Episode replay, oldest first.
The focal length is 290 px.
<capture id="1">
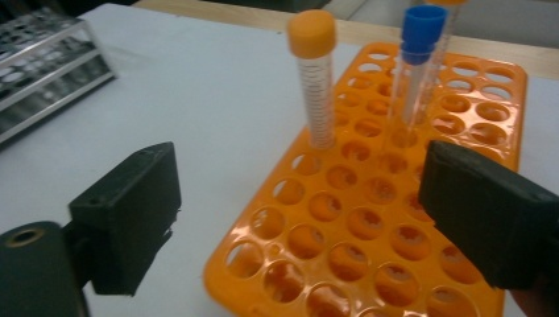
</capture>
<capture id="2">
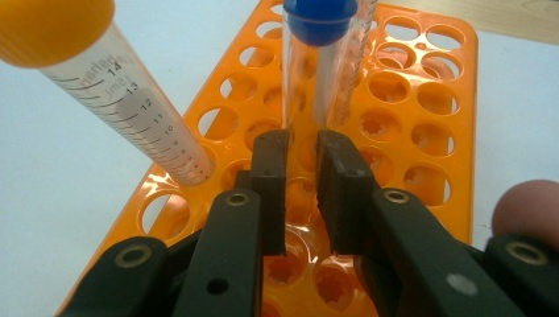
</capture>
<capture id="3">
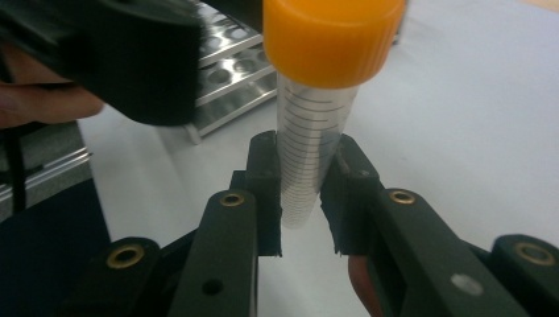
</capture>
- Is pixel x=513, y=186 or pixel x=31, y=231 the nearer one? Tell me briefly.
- Pixel x=513, y=186, I think.
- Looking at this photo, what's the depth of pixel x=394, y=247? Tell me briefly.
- About 6.3 centimeters.
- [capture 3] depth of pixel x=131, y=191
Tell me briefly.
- 22.5 centimeters.
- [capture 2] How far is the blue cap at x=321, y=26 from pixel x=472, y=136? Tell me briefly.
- Somewhere around 10.2 centimeters.
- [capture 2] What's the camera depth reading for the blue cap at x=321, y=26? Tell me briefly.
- It's roughly 5.4 centimeters from the lens.
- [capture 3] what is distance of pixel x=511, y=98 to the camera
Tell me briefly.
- Its depth is about 24.6 centimeters.
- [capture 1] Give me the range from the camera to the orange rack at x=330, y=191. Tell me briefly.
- Estimated at 16.2 centimeters.
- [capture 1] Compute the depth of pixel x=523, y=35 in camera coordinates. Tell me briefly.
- Its depth is about 134.7 centimeters.
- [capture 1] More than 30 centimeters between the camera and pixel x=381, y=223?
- Nope
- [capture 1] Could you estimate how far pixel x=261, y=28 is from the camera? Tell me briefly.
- Around 45.3 centimeters.
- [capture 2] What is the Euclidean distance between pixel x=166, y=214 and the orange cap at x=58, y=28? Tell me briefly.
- I get 7.8 centimeters.
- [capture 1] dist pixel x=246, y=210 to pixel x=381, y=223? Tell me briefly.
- Around 7.3 centimeters, point to point.
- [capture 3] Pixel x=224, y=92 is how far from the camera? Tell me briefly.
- Its depth is about 22.6 centimeters.
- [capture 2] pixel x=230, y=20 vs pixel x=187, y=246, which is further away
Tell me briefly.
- Pixel x=230, y=20, I'd say.
